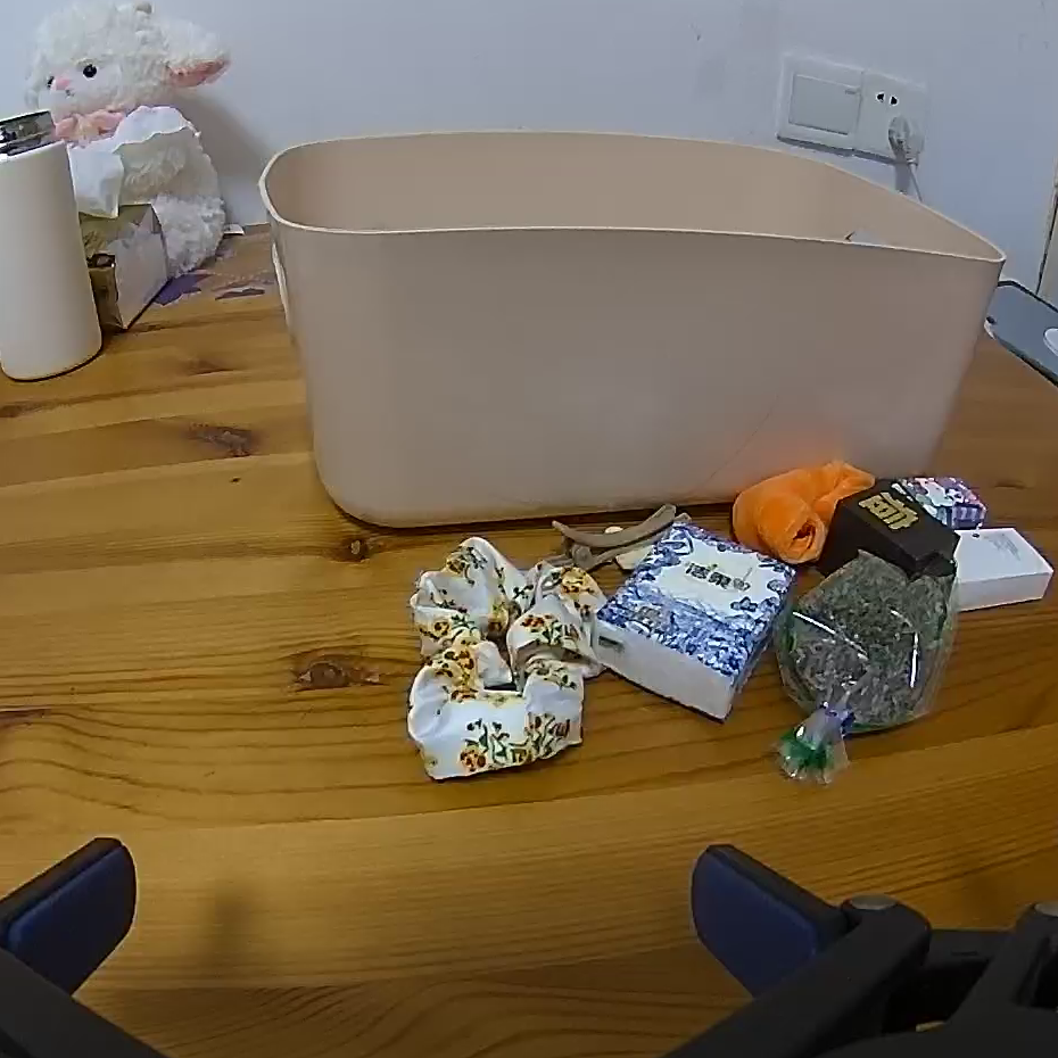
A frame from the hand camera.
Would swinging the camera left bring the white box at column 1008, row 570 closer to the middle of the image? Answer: No.
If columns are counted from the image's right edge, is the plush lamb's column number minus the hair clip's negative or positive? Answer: Positive.
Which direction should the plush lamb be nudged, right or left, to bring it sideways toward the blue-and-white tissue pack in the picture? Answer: Right.
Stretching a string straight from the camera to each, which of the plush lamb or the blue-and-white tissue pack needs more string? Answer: The plush lamb.
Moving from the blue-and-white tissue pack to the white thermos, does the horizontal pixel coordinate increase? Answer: No.
